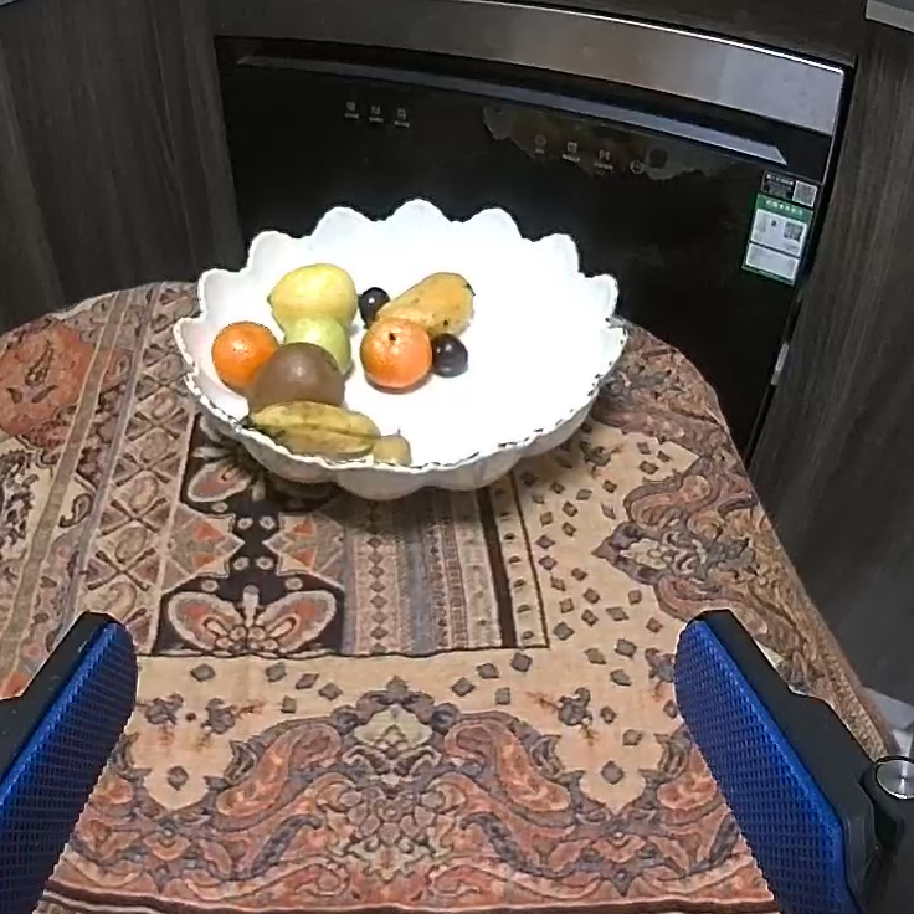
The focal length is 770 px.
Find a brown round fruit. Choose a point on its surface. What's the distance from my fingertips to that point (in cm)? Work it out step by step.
Where the fingertips would meet: at (409, 618), depth ≈ 12.9 cm
Brown round fruit: at (299, 373), depth ≈ 45.0 cm
Ahead = object depth − fingertip depth = 45.0 − 12.9 = 32.1 cm
Right of the fingertips ≈ -6.2 cm
Down from the fingertips ≈ -5.6 cm
Distance = √(ahead² + right² + down²) = √(32.1² + (-6.2)² + (-5.6)²) = 33.2 cm
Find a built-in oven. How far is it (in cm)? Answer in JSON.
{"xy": [678, 154], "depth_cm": 53.2}
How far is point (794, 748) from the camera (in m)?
0.077
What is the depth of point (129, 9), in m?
0.657
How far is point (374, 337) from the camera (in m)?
0.501
